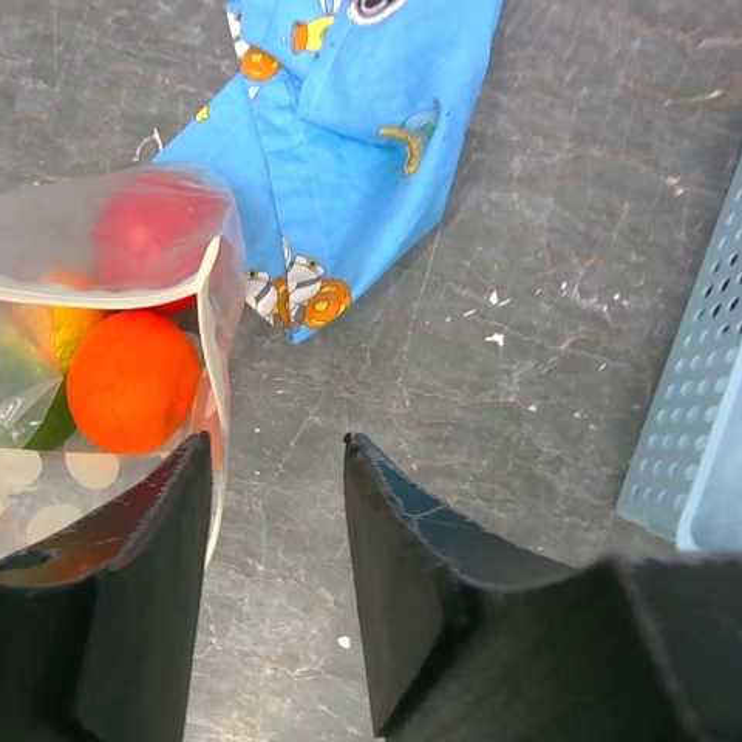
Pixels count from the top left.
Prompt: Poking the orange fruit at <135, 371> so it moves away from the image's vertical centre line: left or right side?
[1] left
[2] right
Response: [2] right

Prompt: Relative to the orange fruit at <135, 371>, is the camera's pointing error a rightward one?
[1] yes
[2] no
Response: [1] yes

